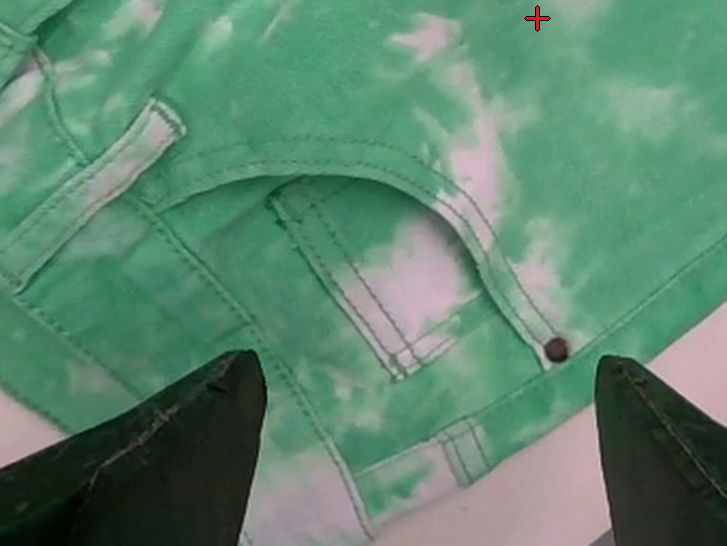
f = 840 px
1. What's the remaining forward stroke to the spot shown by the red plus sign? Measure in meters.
~0.106 m
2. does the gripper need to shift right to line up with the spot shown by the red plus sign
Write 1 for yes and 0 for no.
1
